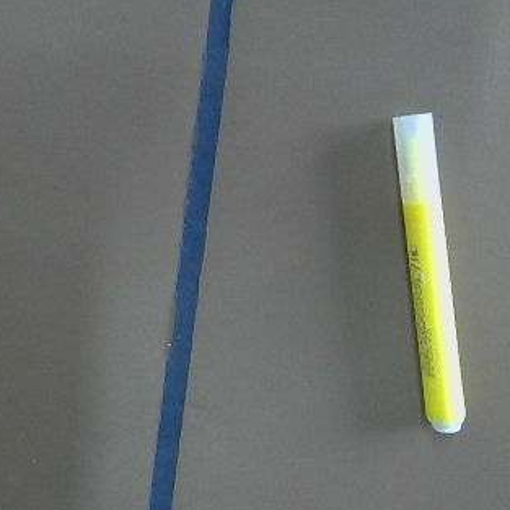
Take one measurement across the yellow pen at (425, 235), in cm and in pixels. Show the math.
Real span ≈ 13.4 cm
Opposite edges: (412, 116), (447, 432)
Span in the image = √((447 − 412)² + (432 − 116)²) = 318 px
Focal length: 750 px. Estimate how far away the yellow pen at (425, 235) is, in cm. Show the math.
Distance = focal length × real span ÷ span in the image = 750 × 13.4 ÷ 318 = 31.6 cm
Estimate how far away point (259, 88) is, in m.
0.315
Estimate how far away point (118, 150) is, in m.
0.318
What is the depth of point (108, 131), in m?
0.318
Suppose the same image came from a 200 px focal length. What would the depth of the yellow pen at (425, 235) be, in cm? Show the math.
Distance = focal length × real span ÷ span in the image = 200 × 13.4 ÷ 318 = 8.4 cm
